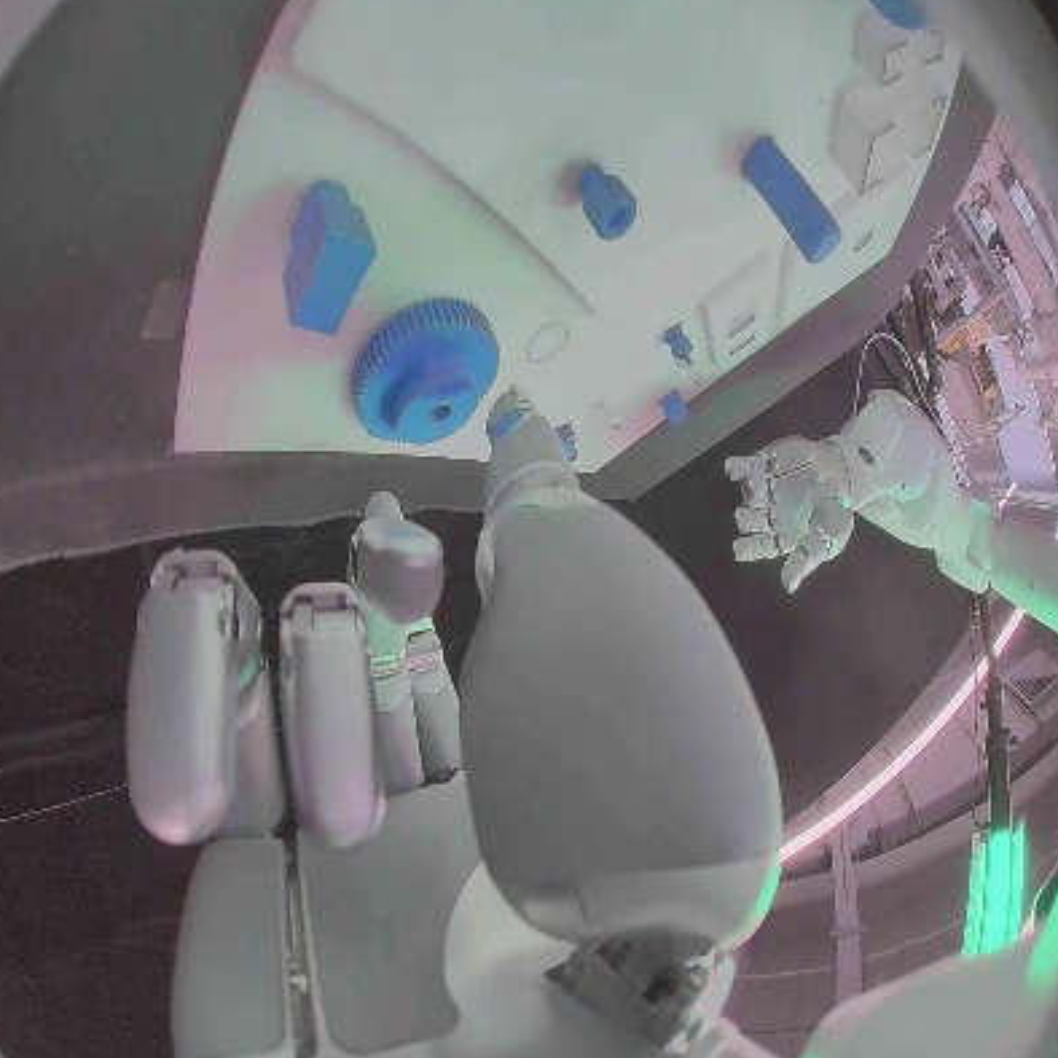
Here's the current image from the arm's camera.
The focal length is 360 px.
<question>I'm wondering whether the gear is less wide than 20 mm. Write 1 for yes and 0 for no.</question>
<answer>0</answer>
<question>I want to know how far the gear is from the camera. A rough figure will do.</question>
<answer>124 mm</answer>
